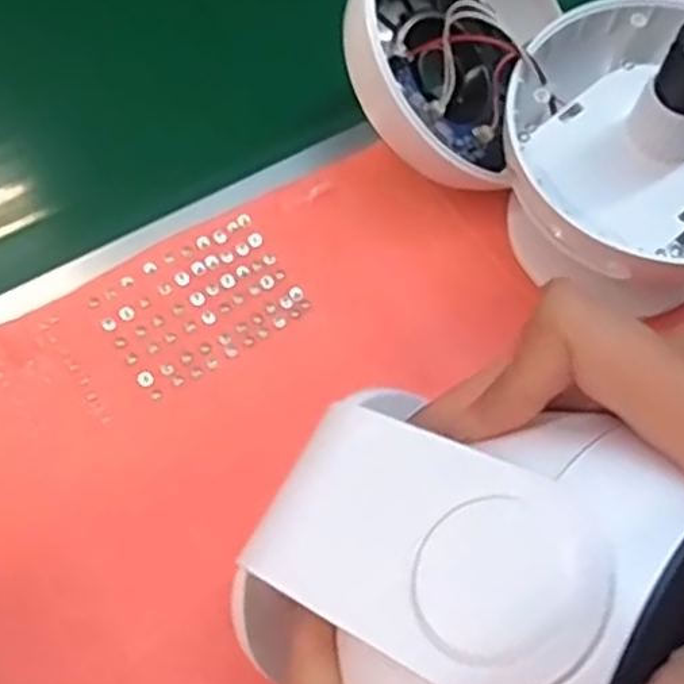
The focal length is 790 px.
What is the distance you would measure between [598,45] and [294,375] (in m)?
0.187

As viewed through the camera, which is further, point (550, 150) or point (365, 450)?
point (550, 150)

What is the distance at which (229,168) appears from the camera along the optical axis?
3.092ft

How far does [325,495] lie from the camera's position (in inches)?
7.49

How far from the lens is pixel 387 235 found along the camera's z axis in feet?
1.159

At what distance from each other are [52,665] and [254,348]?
14.1 centimetres

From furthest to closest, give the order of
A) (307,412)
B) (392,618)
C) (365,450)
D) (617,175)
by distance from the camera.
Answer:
(307,412) → (617,175) → (365,450) → (392,618)

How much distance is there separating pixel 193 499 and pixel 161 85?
729 mm

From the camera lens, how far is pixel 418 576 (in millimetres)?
162

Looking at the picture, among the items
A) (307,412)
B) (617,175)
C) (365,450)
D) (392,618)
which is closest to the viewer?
(392,618)

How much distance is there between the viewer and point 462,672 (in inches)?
5.82

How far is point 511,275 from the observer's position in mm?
346

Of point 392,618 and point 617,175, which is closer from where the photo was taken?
point 392,618

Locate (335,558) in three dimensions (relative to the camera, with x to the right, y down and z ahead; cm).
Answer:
(-0.1, 4.9, 17.7)

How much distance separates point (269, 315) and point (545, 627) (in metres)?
0.221

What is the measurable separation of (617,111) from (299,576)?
21.4cm

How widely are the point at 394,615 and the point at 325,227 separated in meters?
0.223

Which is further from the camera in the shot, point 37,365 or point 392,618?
point 37,365

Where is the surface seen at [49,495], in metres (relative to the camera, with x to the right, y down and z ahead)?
(-0.113, 0.059, 0.309)

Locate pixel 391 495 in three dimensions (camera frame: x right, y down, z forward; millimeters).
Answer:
(11, 35, 180)

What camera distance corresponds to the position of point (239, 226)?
358mm

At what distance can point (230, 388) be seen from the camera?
33.0cm

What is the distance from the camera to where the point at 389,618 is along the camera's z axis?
161 millimetres
